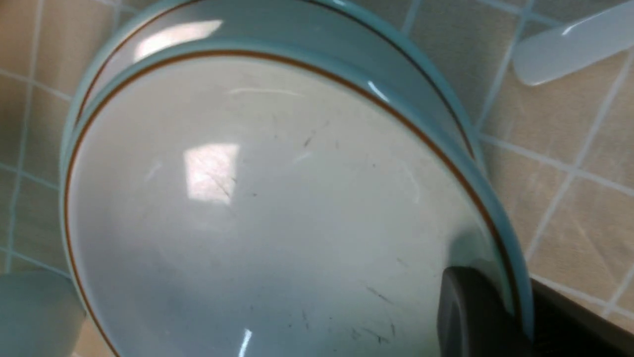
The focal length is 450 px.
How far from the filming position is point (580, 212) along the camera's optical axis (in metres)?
0.17

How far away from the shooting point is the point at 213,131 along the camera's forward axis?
13.2 cm

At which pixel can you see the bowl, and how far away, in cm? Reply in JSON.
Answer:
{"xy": [273, 223], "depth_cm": 13.7}

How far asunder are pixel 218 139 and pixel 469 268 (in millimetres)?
78

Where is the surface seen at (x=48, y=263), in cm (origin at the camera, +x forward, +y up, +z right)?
(23.0, -4.0, -13.8)

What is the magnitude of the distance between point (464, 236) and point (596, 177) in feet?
0.31

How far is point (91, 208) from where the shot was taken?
14.7 centimetres

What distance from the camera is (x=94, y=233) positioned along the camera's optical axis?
15.0 centimetres

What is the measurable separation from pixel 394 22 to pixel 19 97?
0.17 metres

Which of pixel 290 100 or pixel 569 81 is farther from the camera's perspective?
pixel 569 81

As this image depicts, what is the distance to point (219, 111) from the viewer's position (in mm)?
129

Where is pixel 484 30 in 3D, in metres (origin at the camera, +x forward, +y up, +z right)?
(0.167, 0.057, 0.062)

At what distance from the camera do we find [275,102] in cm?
12.2

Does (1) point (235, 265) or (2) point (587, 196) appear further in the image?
(2) point (587, 196)

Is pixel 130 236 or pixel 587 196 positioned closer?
pixel 130 236

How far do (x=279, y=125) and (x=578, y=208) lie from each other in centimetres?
12.5

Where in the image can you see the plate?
[277,25]

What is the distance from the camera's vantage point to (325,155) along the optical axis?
125 millimetres

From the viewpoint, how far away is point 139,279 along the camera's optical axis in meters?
0.15
